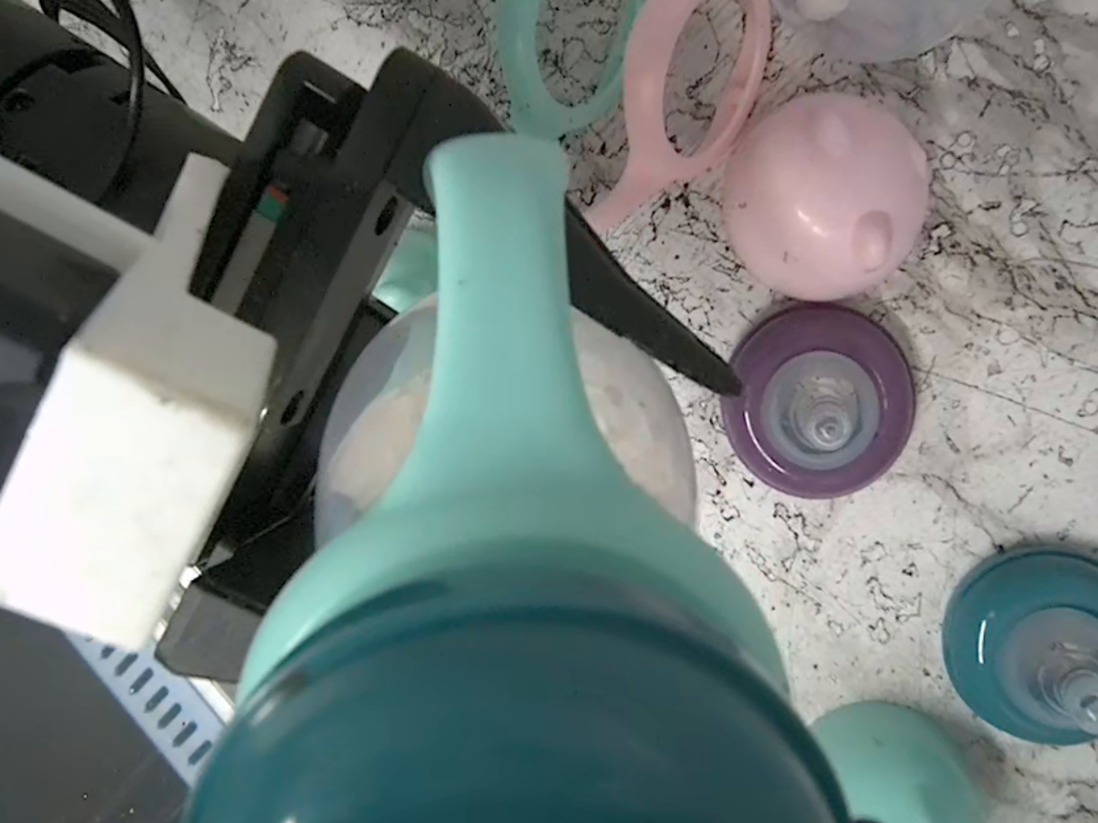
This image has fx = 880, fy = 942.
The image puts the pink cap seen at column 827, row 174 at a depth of 27.4cm.
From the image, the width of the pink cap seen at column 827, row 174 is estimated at 6.4cm.
